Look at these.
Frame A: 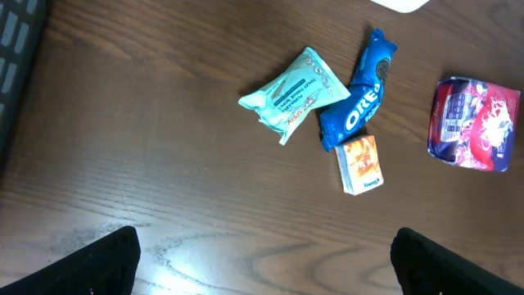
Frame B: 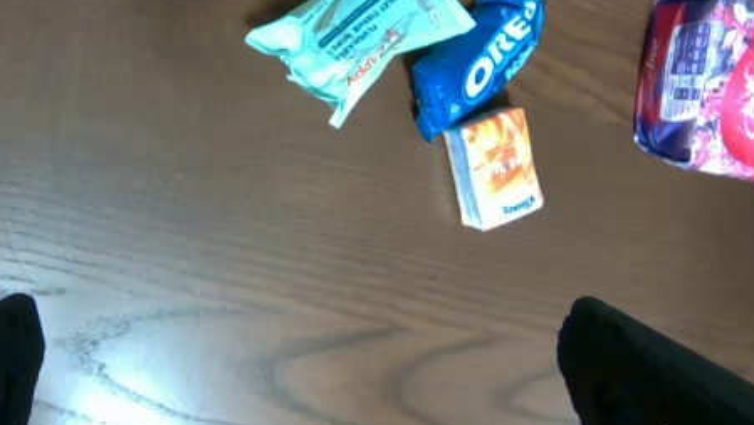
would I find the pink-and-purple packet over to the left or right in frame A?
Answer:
Right
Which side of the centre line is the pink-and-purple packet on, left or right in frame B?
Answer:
Right
